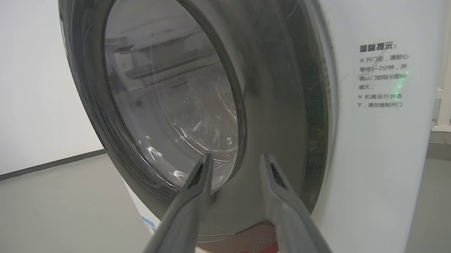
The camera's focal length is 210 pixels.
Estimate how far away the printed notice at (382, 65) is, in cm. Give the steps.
Physical size ≈ 5.3 cm
Endpoints: (379, 110), (385, 41)
Apparent size = √((385 − 379)² + (110 − 41)²) = 69 px
Depth = focal length × physical size ÷ apparent size = 210 × 5.3 ÷ 69 = 16.1 cm
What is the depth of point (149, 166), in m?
0.429
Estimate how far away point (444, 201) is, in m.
0.630
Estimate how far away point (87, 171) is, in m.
1.512
